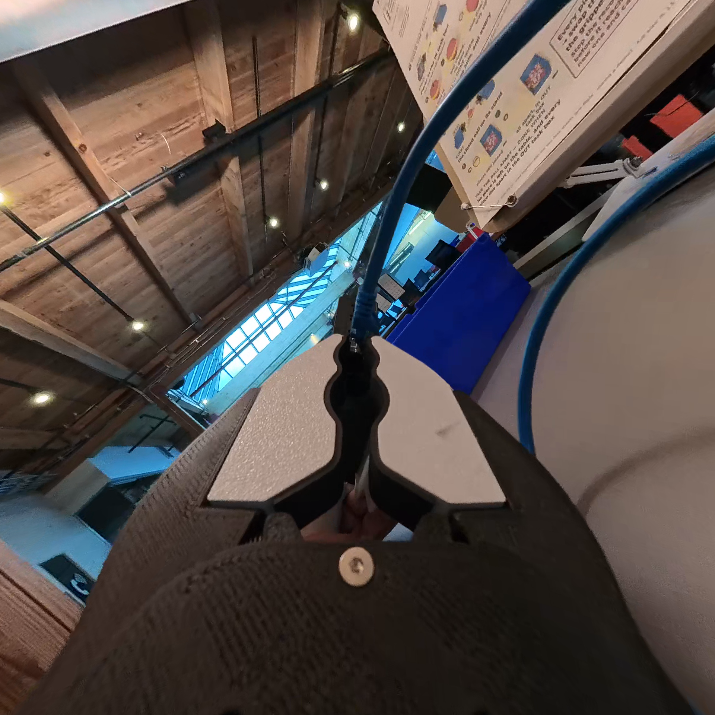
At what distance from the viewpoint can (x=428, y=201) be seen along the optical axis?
1.930m

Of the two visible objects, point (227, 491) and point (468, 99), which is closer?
point (227, 491)

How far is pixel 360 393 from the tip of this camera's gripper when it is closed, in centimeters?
2.5

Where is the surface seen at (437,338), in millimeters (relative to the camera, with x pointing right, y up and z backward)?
(88, 21, -330)

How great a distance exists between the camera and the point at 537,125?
0.968 ft

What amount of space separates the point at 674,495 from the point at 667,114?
1.873 meters

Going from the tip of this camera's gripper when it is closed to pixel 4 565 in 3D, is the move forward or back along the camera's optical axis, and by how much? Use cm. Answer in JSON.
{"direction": "forward", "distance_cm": 45.6}

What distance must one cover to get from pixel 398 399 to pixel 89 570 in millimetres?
5540

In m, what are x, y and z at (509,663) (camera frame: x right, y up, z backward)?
(0.021, -0.041, -0.041)

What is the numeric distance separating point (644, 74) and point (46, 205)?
358.8 centimetres

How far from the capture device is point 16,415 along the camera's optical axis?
3.584 m

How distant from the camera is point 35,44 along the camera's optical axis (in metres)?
1.038

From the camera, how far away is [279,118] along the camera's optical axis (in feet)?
10.200

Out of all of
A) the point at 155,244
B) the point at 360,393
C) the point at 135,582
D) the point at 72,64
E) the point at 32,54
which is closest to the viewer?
the point at 135,582

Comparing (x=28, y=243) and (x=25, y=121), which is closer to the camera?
(x=25, y=121)

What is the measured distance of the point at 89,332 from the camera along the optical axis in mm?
3632

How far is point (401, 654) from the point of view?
0.041 metres

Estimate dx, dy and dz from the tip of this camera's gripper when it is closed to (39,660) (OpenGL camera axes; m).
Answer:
(-0.545, -0.527, -0.369)

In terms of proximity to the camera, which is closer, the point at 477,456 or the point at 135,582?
the point at 135,582

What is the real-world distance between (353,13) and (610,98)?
4.761 meters

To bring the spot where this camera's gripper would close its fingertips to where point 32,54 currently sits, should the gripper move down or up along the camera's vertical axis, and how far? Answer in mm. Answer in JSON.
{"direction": "up", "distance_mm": 1623}

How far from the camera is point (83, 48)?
1.928 m

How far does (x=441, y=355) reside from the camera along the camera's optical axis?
32.7 centimetres

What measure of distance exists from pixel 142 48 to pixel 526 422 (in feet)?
11.268

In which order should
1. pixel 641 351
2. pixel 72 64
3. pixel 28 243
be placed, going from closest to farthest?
pixel 641 351 < pixel 72 64 < pixel 28 243

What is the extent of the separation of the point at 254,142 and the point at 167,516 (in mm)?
4605

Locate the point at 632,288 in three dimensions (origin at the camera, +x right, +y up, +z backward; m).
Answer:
(0.205, 0.051, -0.223)
